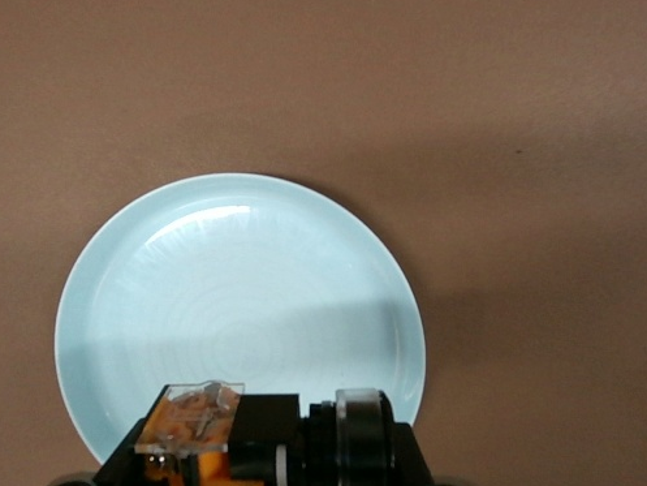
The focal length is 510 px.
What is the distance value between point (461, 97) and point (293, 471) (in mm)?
193

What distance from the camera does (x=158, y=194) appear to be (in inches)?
9.34

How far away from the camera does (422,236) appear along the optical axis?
256 mm

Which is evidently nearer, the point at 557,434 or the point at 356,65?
the point at 356,65

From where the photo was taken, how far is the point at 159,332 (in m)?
0.260

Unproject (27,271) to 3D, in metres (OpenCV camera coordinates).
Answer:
(-0.158, 0.015, 0.262)

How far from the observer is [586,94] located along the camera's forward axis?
0.808 feet

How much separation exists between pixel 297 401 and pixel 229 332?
126 mm

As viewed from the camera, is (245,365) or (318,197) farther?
(245,365)

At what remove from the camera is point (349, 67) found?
24.7 cm

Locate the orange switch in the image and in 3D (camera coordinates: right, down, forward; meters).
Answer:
(224, 464), at (-0.024, 0.055, 0.121)

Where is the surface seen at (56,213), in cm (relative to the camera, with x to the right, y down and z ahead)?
(-13.9, -1.6, 25.8)

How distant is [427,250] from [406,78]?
0.084 m

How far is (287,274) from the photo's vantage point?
10.02 inches

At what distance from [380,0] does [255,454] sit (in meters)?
0.210

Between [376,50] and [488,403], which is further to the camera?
[488,403]

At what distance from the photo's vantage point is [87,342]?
0.256 metres

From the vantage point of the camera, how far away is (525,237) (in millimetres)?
255
